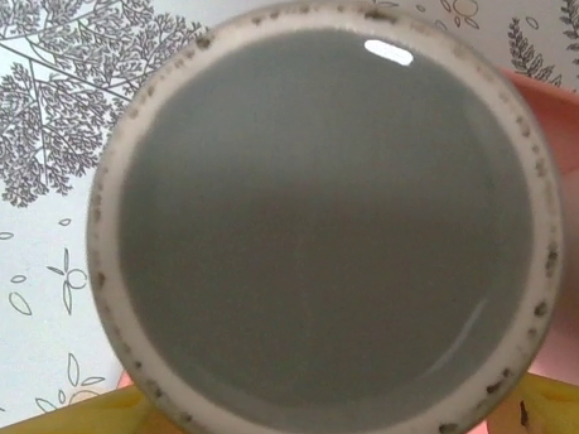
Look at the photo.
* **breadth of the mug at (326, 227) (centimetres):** 6
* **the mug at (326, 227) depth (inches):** 2
